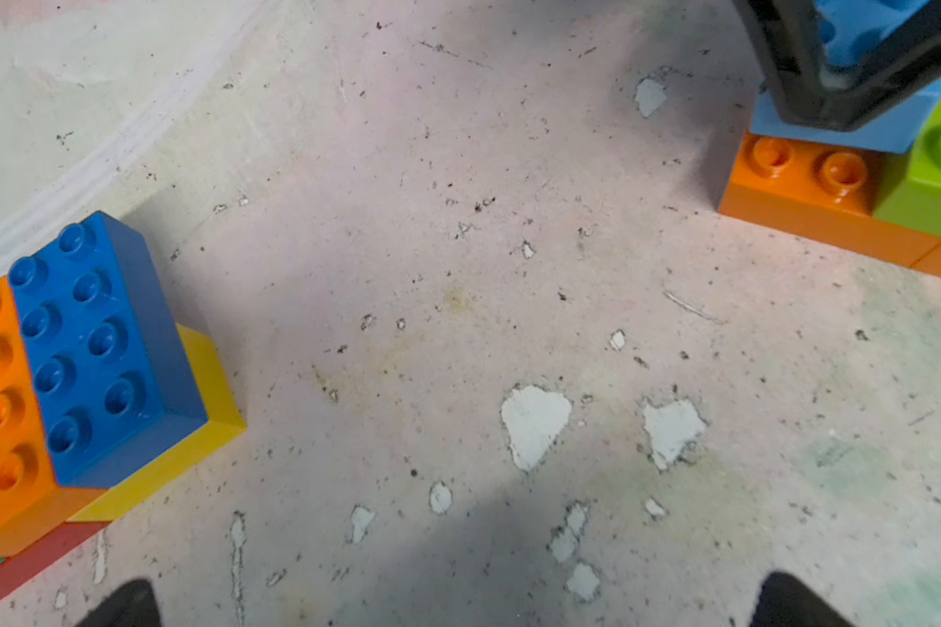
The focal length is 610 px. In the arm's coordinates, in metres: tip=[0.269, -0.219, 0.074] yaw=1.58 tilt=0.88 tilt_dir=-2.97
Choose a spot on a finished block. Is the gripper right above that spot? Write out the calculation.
Finished block: pixel (11, 410)
Spot straight below the gripper: (508, 555)
Gap right in the image: about -0.121 m
Gap up in the image: about 0.033 m
Image right, in the arm's axes = (cos(yaw), sin(yaw)) = (cos(1.58), sin(1.58)) = (-0.009, 1.000)
Image up, in the arm's axes = (-sin(yaw), cos(yaw)) = (-1.000, -0.009)
Move = gap right * image right + gap up * image up = -0.121 * (-0.009, 1.000) + 0.033 * (-1.000, -0.009) = (-0.032, -0.121) m
Goal = tip + move = (0.269, -0.219) + (-0.032, -0.121) = (0.237, -0.340) m
Distance to move = sqrt((-0.032)^2 + (-0.121)^2) = 0.125 m
Lined up (within 0.02 m)? 0.125 >= 0.02, so no
